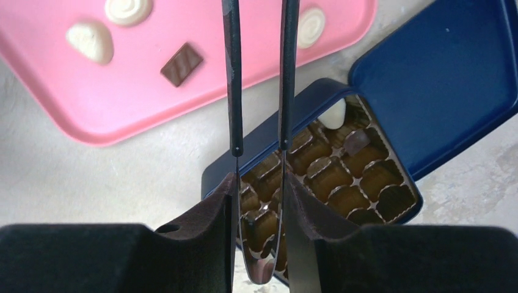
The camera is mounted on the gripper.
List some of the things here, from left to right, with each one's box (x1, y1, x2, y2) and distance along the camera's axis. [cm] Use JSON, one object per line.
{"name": "pink tray", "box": [0, 0, 378, 145], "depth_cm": 23.7}
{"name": "white chocolate", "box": [66, 21, 114, 64], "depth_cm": 20.3}
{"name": "brown chocolate tray", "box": [241, 95, 419, 281], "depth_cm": 26.6}
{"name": "white chocolate", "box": [297, 8, 326, 49], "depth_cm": 23.3}
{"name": "white chocolate", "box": [318, 98, 346, 129], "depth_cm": 26.1}
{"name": "dark blue lid", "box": [349, 0, 518, 180], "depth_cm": 29.9}

